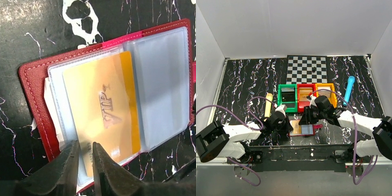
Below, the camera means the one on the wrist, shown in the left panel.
- the dark red bifold card holder at 164,82 horizontal side vs hand: right
- remaining stroke from the jaw tips to the dark red bifold card holder at 164,82: 6 centimeters
